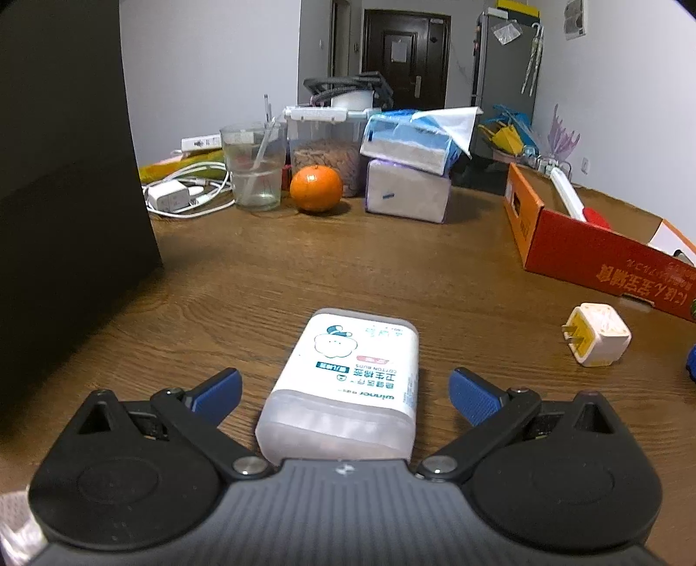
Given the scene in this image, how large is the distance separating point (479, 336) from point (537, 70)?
304.0 cm

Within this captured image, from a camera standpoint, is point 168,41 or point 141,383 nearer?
point 141,383

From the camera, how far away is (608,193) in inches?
45.18

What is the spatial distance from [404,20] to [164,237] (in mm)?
4670

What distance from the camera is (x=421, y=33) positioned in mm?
3268

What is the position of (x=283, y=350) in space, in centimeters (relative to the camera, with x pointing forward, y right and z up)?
(20.7, -4.1, -3.9)

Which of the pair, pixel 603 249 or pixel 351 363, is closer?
pixel 351 363

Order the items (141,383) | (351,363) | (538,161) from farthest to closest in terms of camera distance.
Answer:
(538,161) > (141,383) > (351,363)

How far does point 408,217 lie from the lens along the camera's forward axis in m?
0.387

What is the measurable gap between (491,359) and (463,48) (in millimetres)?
4692

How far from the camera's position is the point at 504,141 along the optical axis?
210.6 centimetres

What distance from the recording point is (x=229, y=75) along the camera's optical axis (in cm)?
216.7

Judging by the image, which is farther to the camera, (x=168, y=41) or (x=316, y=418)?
(x=168, y=41)

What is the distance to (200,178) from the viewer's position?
0.476 m

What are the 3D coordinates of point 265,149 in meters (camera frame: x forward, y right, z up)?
(0.362, -0.099, 0.172)

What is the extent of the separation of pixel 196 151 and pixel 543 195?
0.576 m

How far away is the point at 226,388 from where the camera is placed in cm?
12.1

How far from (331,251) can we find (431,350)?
149 millimetres

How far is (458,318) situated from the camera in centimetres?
24.0

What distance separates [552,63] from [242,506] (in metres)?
2.926

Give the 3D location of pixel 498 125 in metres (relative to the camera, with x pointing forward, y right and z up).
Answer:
(2.180, 1.227, 1.336)

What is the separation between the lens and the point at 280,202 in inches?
16.46

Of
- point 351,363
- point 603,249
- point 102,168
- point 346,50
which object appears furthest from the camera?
point 346,50
